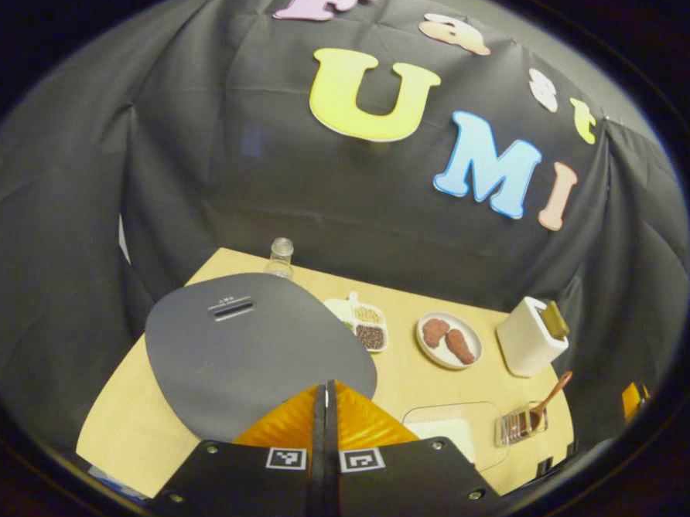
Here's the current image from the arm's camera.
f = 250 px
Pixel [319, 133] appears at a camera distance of 22.8 in.
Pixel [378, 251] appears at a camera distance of 30.3 in.
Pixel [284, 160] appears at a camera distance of 24.2 in.
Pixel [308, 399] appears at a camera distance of 4.4 in.
